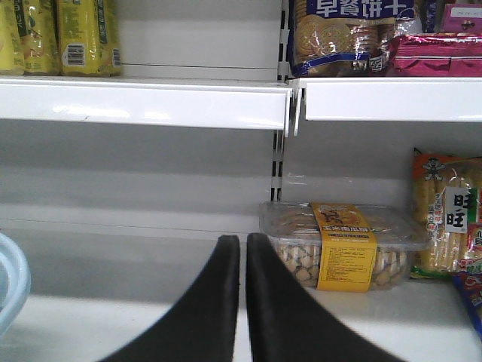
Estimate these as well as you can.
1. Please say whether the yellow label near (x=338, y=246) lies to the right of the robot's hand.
yes
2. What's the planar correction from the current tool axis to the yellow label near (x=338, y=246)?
13 centimeters to the right and 21 centimeters down
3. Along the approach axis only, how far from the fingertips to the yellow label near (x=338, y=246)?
33 centimeters
